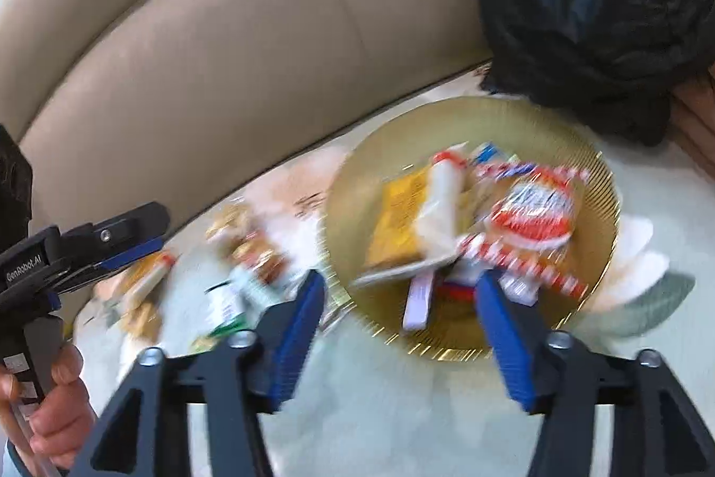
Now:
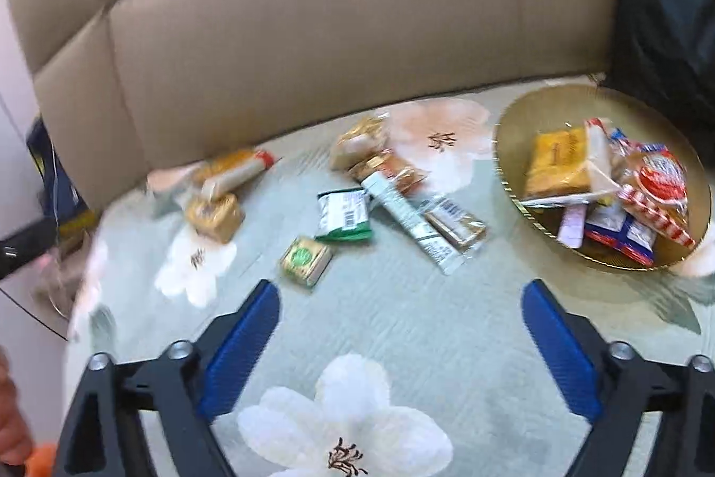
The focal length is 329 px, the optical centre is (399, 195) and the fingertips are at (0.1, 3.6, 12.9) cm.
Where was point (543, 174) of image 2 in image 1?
[379, 241]
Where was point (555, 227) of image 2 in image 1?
[403, 299]
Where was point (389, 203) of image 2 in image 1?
[253, 294]
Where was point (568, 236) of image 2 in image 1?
[415, 310]
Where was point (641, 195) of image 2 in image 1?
[497, 247]
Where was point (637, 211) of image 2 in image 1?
[497, 266]
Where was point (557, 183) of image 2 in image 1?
[390, 253]
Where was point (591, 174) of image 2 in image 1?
[418, 241]
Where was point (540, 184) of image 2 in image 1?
[376, 256]
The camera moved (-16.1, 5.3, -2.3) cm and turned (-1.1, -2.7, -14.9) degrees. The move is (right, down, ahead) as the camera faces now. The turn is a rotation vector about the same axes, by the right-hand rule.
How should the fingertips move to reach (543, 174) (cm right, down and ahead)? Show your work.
Same point in image 1: (379, 241)
Lens distortion: small
Corrected for the turn = (379, 241) rotated by (1.1, 2.7, 14.9) degrees = (384, 230)
Shift in x = 384 - 543 = -159 px
Pixels from centre = 384 - 399 = -15 px
Depth = (focal length · move right - pixels from centre · move ahead) / shift = (329 · (-16.1) - (-15) · (-2.3)) / (-159) = (-5296.9 - 34.5) / (-159) = -5331.4 / (-159) = 33.5 cm
Right of the camera ≈ 15.7 cm
Down from the camera ≈ -2.3 cm
Offset = (right, down, depth) - fingertips = (15.7, -2.3, 33.5) - (0.1, 3.6, 12.9) = (15.6, -5.9, 20.6) cm
Would closing now pinch that exact spot? no
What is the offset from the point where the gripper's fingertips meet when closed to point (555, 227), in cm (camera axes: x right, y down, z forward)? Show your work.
Same point in image 1: (403, 299)
Lens distortion: too large to triangulate
Depth ≈ 32.0 cm
Right of the camera ≈ 16.6 cm
Down from the camera ≈ 3.4 cm
Offset = (right, down, depth) - fingertips = (16.6, 3.4, 32.0) - (0.1, 3.6, 12.9) = (16.5, -0.2, 19.1) cm
Would closing now pinch that exact spot? no
